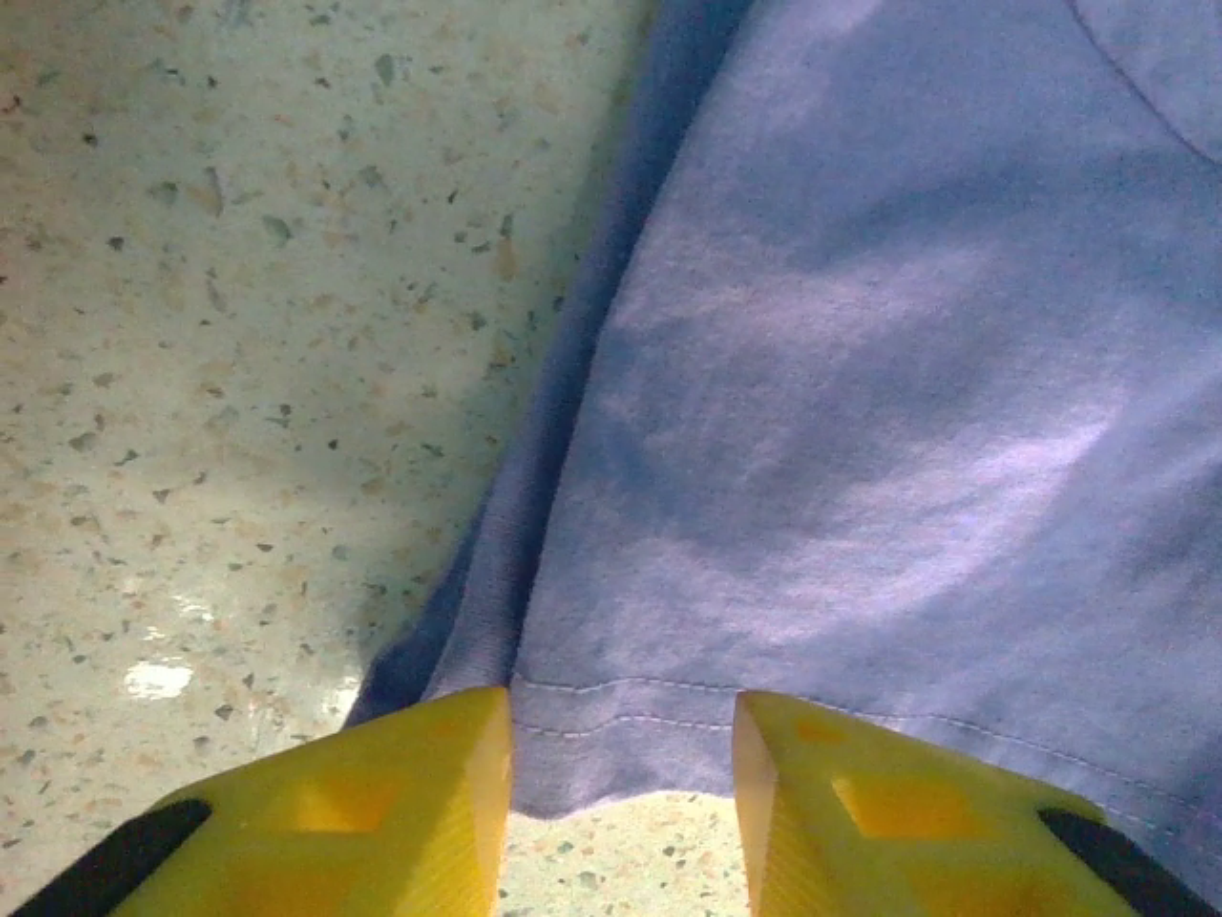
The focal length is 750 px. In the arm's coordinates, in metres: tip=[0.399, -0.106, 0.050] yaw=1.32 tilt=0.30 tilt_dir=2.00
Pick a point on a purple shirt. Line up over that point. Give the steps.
Purple shirt: at (862, 421)
Going straight down, the gripper lands at: (580, 621)
Error right in the image ≈ 0.044 m
Error up in the image ≈ 0.032 m
Image right, in the arm's axes = (cos(yaw), sin(yaw)) = (cos(1.32), sin(1.32)) = (0.248, 0.969)
Image up, in the arm's axes = (-sin(yaw), cos(yaw)) = (-0.969, 0.248)
Move = error right · image right + error up · image up = 0.044 · (0.248, 0.969) + 0.032 · (-0.969, 0.248) = (-0.020, 0.051) m
Target = tip + move = (0.399, -0.106) + (-0.020, 0.051) = (0.379, -0.055) m
Distance to move = √((-0.020)² + 0.051²) = 0.055 m
Lined up to begin with (within 0.02 m)? 0.055 ≥ 0.02, so no
